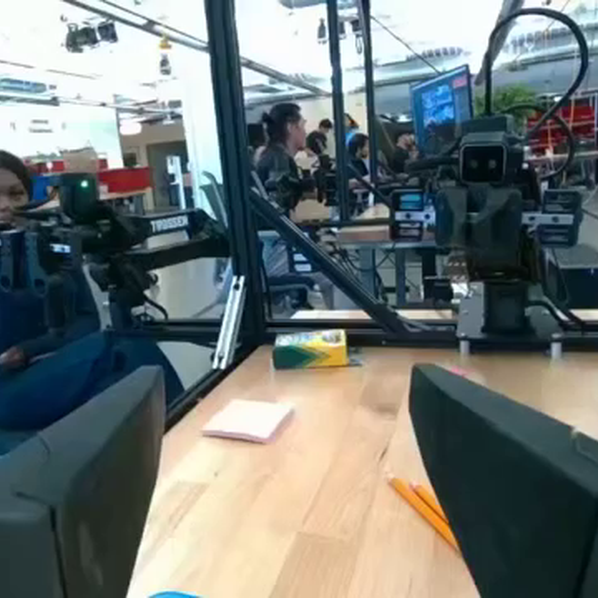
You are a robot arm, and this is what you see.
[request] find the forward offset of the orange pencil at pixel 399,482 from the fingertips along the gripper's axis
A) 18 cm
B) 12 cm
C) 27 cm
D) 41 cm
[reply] C
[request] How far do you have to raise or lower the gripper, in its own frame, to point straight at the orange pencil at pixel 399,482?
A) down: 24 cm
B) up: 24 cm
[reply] A
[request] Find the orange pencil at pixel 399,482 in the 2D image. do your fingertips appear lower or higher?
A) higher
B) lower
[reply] A
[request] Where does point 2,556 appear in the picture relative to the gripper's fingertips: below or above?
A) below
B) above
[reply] A
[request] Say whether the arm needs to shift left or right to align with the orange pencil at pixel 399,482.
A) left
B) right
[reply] B
